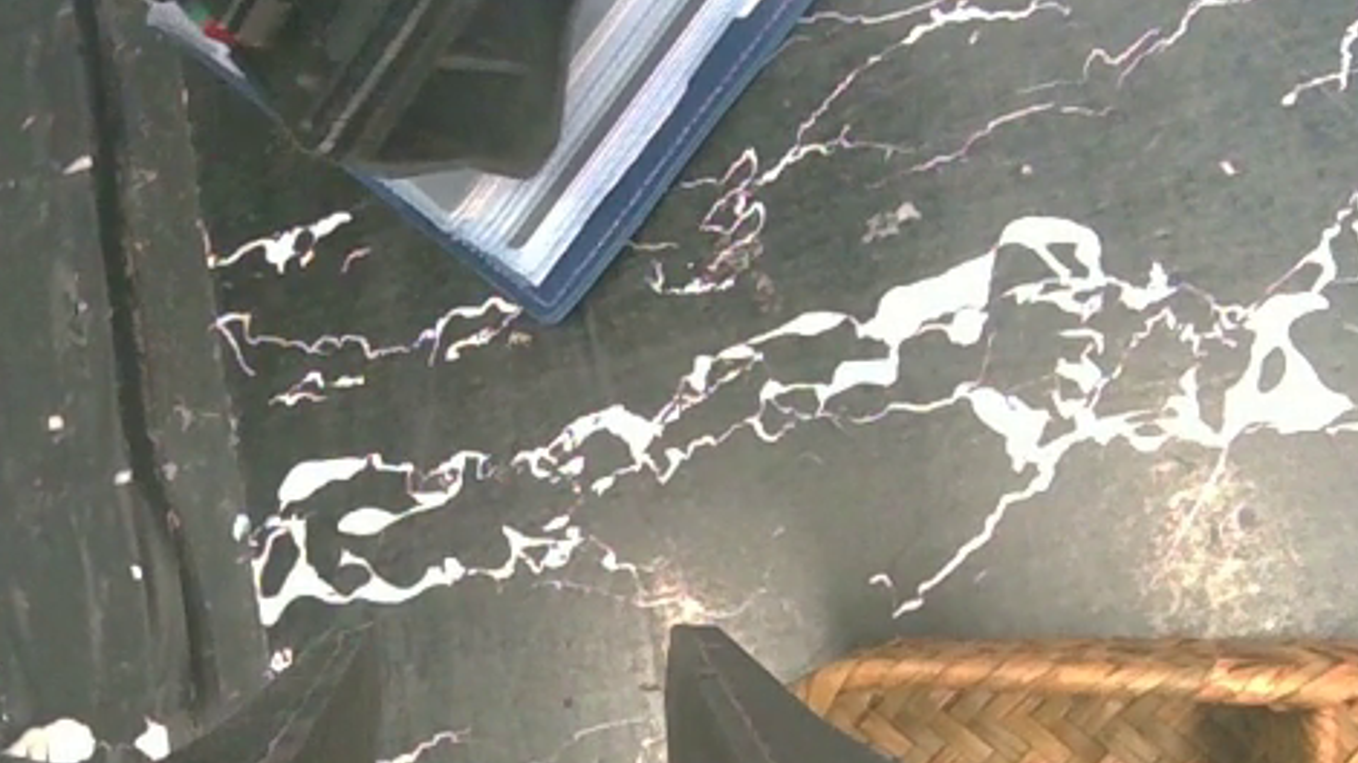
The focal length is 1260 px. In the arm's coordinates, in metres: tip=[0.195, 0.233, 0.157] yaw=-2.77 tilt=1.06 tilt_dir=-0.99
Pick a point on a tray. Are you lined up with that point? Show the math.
Tray: pixel (1160, 735)
Spot straight below the gripper: (715, 656)
Offset right in the image ≈ 0.090 m
Offset up in the image ≈ -0.017 m
Image right, in the arm's axes = (cos(yaw), sin(yaw)) = (cos(-2.77), sin(-2.77)) = (-0.932, -0.363)
Image up, in the arm's axes = (-sin(yaw), cos(yaw)) = (0.363, -0.932)
Move = offset right × image right + offset up × image up = 0.090 × (-0.932, -0.363) + (-0.017) × (0.363, -0.932) = (-0.090, -0.017) m
New position = tip + move = (0.195, 0.233) + (-0.090, -0.017) = (0.105, 0.216) m
Length of the move = √((-0.090)² + (-0.017)²) = 0.092 m
Lined up (within 0.02 m)? 0.092 ≥ 0.02, so no
